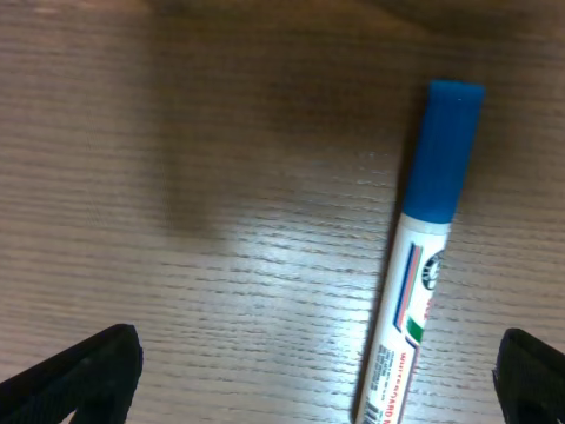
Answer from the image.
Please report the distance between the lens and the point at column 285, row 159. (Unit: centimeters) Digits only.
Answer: 12.3
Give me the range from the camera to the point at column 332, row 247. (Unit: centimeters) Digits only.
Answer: 12.9
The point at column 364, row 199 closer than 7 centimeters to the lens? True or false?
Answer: False
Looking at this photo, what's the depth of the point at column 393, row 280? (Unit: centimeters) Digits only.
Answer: 11.7
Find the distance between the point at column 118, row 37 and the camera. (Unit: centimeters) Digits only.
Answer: 11.9
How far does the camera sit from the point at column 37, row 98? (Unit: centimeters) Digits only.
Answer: 12.9
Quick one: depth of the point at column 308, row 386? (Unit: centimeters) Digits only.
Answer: 14.8
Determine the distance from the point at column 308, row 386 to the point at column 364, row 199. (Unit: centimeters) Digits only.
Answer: 7.8
